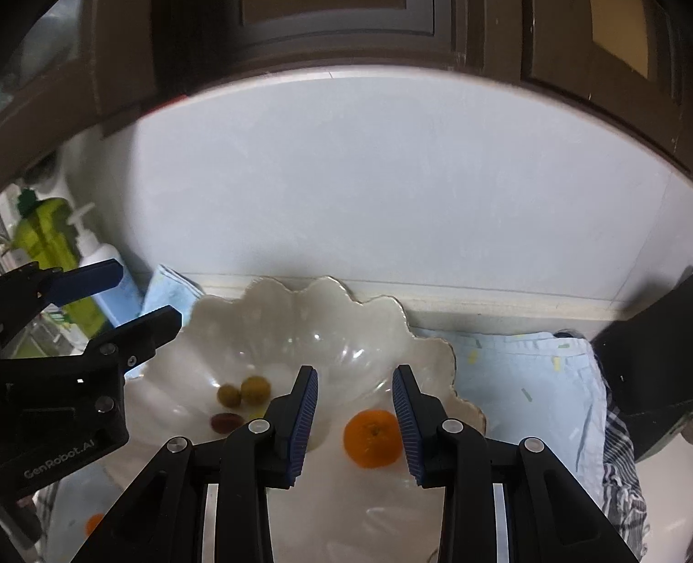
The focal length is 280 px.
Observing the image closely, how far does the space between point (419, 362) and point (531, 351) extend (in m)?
0.141

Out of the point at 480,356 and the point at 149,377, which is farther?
the point at 480,356

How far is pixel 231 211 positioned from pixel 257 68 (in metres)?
0.185

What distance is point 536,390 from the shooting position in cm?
21.3

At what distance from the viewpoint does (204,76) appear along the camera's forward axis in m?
0.234

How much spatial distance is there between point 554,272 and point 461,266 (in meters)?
0.106

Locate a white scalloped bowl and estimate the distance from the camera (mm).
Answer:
(205, 320), 244 mm

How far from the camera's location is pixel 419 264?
0.824ft

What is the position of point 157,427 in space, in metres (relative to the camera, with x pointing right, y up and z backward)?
(-0.170, -0.126, -0.183)

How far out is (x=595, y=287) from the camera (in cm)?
22.9

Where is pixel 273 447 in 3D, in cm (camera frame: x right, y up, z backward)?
(-2.2, -4.8, -7.0)

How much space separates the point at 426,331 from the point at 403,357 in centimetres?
7.3

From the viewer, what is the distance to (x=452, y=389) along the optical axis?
0.589ft

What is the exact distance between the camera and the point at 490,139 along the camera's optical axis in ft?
0.542

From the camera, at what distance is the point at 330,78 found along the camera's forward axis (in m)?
0.155

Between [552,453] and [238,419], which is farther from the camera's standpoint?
[238,419]

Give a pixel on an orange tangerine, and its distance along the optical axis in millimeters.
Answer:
[372,437], 174 millimeters

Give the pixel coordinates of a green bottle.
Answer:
[50,252]

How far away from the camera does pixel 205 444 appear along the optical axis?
0.221 feet

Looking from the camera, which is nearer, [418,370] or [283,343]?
[418,370]
